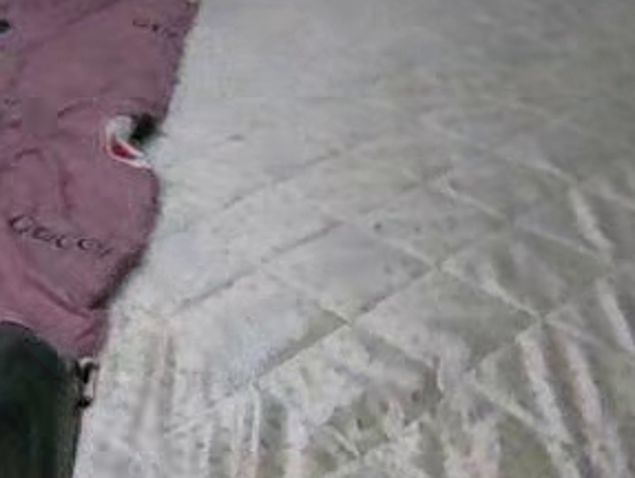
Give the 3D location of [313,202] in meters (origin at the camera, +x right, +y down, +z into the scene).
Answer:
(-0.004, -0.031, 0.804)

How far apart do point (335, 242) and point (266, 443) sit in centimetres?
23.3

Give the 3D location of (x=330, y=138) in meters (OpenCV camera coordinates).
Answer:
(0.013, -0.097, 0.904)

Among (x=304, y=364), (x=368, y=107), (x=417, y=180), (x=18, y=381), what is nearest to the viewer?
(x=18, y=381)

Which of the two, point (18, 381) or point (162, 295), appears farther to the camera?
point (162, 295)

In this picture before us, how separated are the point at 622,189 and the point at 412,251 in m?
0.218

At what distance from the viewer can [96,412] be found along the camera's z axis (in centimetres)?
58.8

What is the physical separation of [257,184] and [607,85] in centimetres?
41.7

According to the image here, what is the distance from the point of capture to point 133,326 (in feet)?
2.179

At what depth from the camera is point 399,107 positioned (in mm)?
962

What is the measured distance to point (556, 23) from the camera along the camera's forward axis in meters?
1.152

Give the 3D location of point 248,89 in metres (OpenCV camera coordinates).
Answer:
(-0.074, -0.160, 1.005)

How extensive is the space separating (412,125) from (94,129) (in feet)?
1.027

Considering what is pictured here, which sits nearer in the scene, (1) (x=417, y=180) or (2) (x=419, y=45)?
(1) (x=417, y=180)

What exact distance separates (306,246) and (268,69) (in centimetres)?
35.8

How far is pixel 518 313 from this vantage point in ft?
2.200

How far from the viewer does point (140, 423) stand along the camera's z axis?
1.901 feet

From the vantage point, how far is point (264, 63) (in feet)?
3.482

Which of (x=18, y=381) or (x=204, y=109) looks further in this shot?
(x=204, y=109)

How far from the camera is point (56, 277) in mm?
690

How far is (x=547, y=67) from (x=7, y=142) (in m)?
0.585

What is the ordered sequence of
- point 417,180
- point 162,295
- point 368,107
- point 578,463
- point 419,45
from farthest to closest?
point 419,45 → point 368,107 → point 417,180 → point 162,295 → point 578,463

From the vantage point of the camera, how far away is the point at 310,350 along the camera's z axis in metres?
0.637
